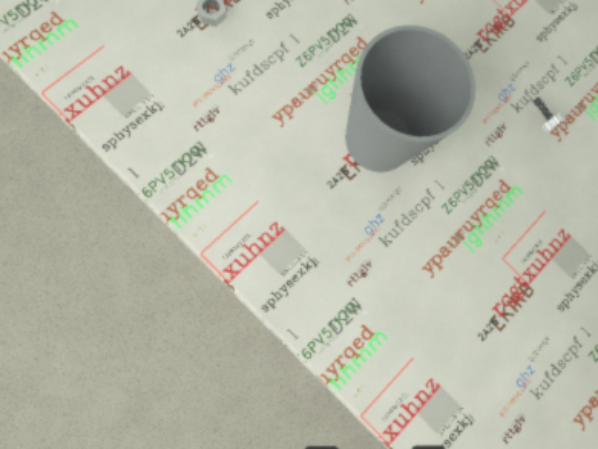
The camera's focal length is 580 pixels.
The estimated depth of the nut at pixel x=210, y=2 from the camera is 0.443 meters.
The Euclidean distance from the nut at pixel x=210, y=2 to the cup at pixel x=407, y=95 measures 0.163 meters.
The camera is separated from the cup at pixel x=407, y=95 by 0.415 meters.
As the crow flies, the surface at x=203, y=420 to the bolt at pixel x=548, y=115 is 0.750 meters.
Out of the bolt at pixel x=548, y=115 and the surface at x=22, y=134, closest to the camera is the bolt at pixel x=548, y=115.
The camera sees the surface at x=203, y=420 at a depth of 0.966 meters.
